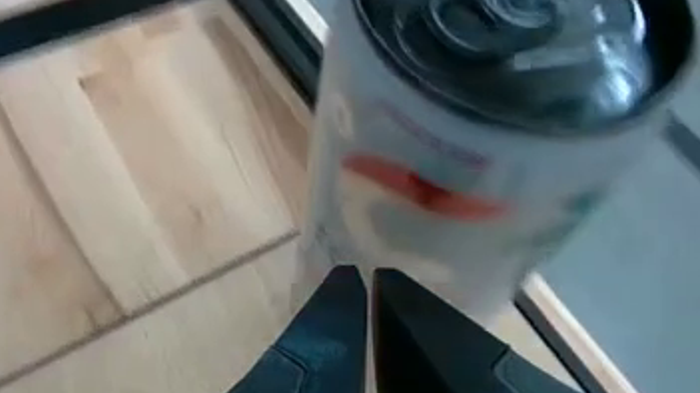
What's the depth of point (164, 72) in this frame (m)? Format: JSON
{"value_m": 0.339}
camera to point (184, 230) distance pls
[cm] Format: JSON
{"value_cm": 29.3}
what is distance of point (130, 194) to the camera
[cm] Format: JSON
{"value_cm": 29.9}
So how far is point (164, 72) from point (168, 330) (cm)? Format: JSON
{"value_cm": 16.6}
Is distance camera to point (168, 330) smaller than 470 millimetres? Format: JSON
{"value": true}
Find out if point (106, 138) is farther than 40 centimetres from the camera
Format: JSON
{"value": false}
